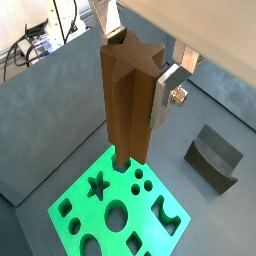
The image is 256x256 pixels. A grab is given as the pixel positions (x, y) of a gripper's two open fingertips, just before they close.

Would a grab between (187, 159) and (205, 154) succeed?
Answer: Yes

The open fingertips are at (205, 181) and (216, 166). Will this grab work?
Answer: Yes

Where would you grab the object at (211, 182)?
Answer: [[209, 184], [215, 164]]

